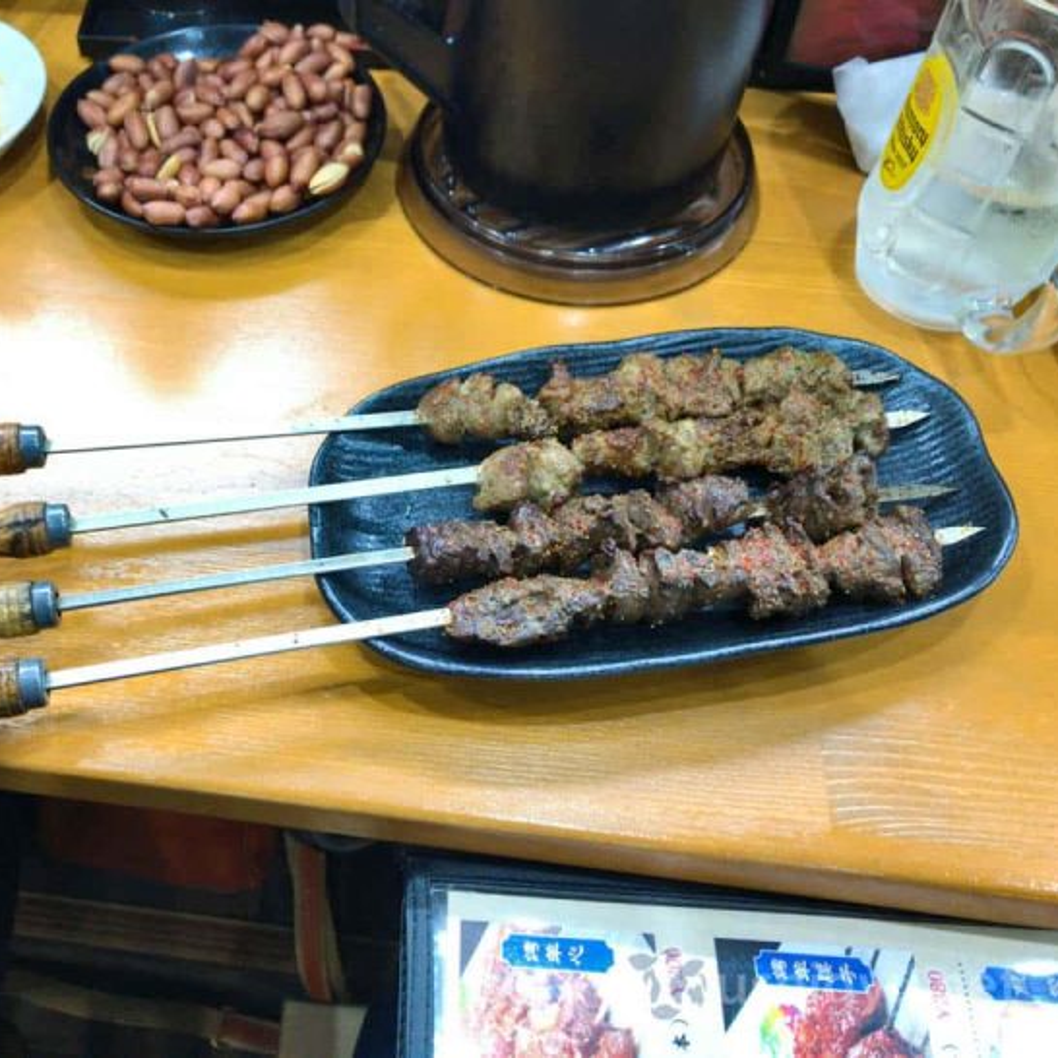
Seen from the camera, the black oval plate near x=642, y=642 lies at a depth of 47.6 centimetres.
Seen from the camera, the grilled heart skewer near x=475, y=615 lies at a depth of 45.9 centimetres.
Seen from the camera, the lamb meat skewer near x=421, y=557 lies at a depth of 47.3 centimetres.
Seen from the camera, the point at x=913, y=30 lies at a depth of 62.8 centimetres.
